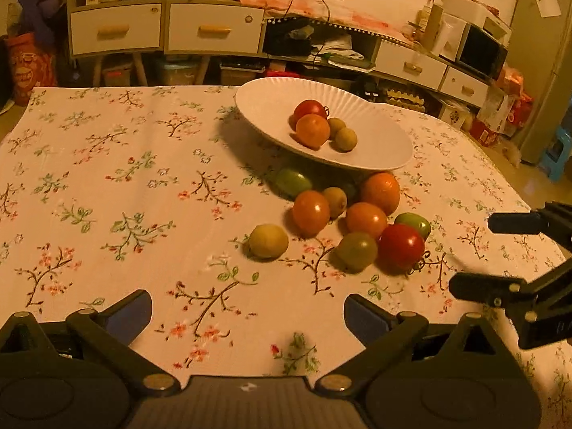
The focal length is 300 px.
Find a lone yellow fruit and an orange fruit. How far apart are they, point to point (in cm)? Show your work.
Lone yellow fruit: at (268, 241), depth ≈ 20.5 cm
Orange fruit: at (312, 131), depth ≈ 29.7 cm
Difference in the image plane ≈ 12.1 cm
Depth difference = 29.7 − 20.5 = 9.2 cm
Distance = √(difference in the image plane² + depth difference²) = √(12.1² + 9.2²) = 15.2 cm
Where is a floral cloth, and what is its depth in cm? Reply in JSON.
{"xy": [96, 200], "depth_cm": 22.9}
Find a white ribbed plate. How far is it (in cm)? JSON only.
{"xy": [373, 150], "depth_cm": 31.6}
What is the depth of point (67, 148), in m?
0.273
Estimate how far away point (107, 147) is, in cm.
27.6
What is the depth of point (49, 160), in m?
0.258
